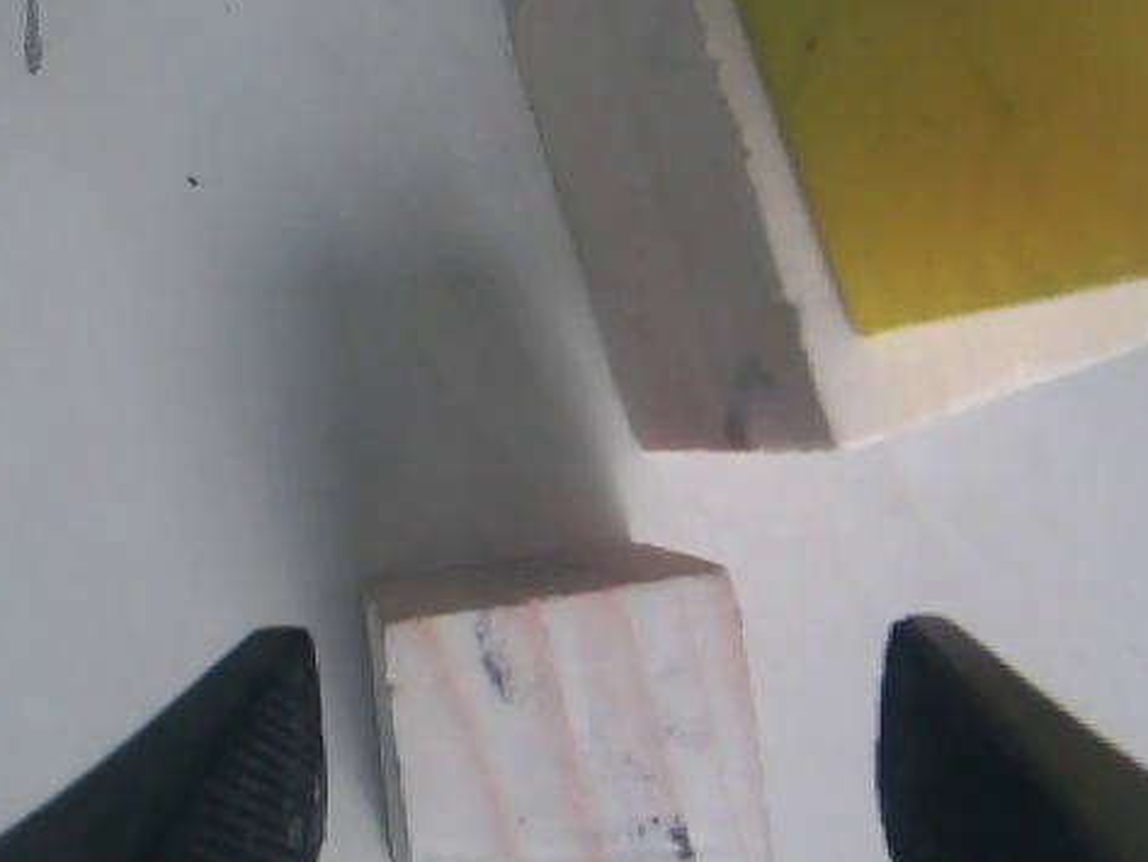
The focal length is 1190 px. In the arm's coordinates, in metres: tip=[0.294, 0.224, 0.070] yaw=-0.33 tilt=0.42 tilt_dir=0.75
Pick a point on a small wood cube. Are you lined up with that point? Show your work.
Small wood cube: pixel (578, 824)
Going straight down, the gripper lands at: (546, 649)
Error right in the picture ≈ 0.004 m
Error up in the picture ≈ -0.022 m
Picture right, in the arm's axes = (cos(yaw), sin(yaw)) = (cos(-0.33), sin(-0.33)) = (0.946, -0.324)
Picture up, in the arm's axes = (-sin(yaw), cos(yaw)) = (0.324, 0.946)
Move = error right · picture right + error up · picture up = 0.004 · (0.946, -0.324) + (-0.022) · (0.324, 0.946) = (-0.003, -0.022) m
Target = tip + move = (0.294, 0.224) + (-0.003, -0.022) = (0.291, 0.202) m
Length of the move = √((-0.003)² + (-0.022)²) = 0.022 m
Lined up (within 0.02 m)? 0.022 ≥ 0.02, so no
